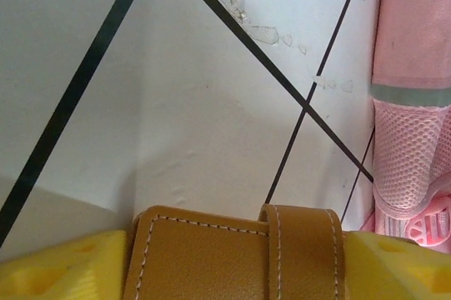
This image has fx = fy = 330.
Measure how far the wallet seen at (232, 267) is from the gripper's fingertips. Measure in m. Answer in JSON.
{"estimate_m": 0.007}
